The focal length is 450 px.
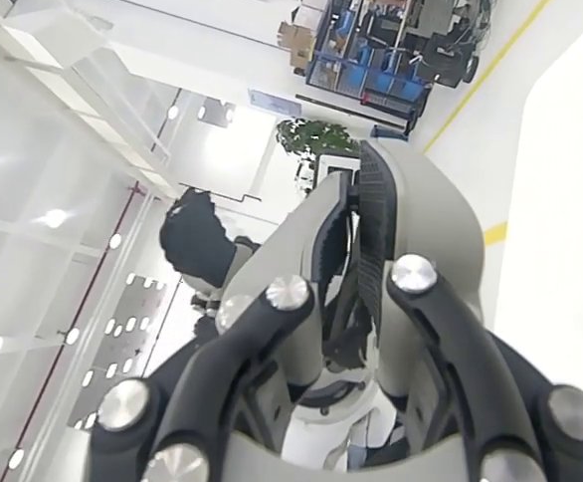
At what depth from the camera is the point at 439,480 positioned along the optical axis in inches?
2.54

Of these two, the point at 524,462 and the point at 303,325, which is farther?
the point at 303,325

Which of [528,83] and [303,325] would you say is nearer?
[303,325]

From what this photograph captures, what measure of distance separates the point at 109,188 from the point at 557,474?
27.055 feet

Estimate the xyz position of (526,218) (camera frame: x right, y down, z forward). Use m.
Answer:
(0.345, -0.033, 0.608)

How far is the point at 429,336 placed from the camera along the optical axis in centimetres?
7.9

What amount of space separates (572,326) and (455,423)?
0.462 meters

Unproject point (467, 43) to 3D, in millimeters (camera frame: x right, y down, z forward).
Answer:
(1645, -1844, 3713)

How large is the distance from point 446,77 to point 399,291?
4432mm

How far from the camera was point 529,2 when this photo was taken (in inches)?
104.22

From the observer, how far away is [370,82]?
5375 mm

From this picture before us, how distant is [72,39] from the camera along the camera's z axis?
5.221m

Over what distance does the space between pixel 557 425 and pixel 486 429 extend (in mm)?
13

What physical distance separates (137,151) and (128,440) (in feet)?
24.735

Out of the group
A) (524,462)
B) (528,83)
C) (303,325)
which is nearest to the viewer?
(524,462)

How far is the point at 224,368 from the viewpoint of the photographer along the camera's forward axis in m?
0.083

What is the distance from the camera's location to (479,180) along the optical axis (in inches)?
113.43

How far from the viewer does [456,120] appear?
386.9 centimetres

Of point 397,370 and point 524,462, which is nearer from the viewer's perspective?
point 524,462

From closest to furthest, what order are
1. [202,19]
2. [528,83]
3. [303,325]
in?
[303,325] → [528,83] → [202,19]

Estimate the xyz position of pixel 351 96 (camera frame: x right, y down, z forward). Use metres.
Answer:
(0.826, -1.953, 5.651)

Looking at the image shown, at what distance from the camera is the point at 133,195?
828.1cm

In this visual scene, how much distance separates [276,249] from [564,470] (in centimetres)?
6.7
